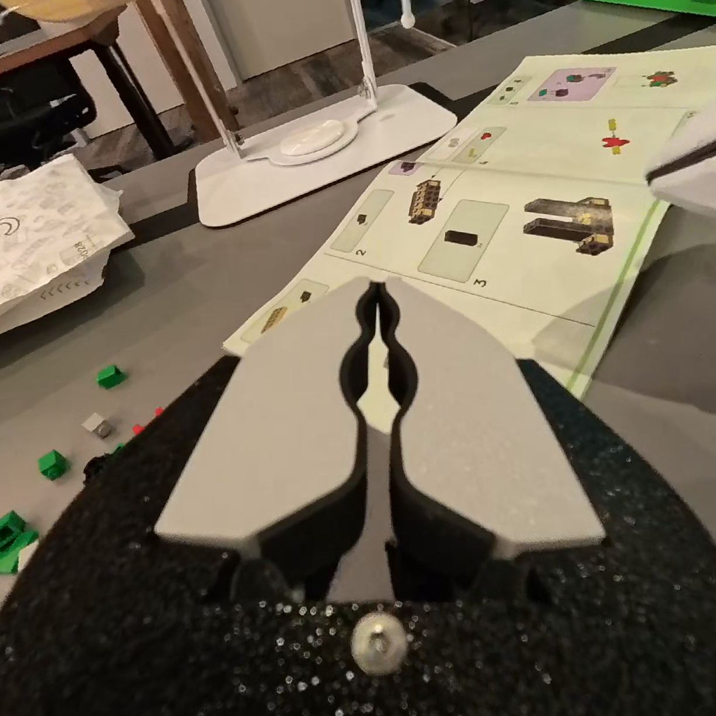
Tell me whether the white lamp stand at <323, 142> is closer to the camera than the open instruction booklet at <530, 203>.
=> No
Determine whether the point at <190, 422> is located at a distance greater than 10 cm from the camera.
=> No
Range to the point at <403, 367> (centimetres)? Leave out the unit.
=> 9.7
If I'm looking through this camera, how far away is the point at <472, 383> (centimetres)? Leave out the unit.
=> 9.0
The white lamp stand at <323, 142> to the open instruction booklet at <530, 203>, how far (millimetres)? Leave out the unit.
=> 217
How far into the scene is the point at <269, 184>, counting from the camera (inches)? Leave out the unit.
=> 15.1
